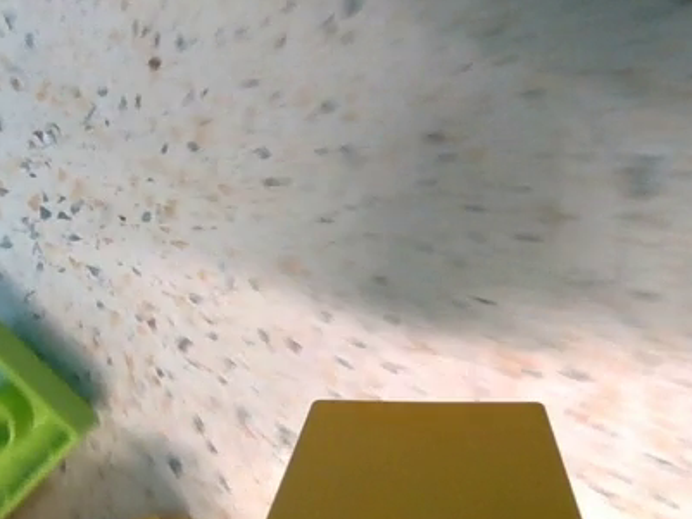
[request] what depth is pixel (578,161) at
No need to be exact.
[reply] 13cm
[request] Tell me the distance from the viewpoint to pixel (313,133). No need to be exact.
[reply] 14cm
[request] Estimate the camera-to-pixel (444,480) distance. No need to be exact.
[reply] 7cm
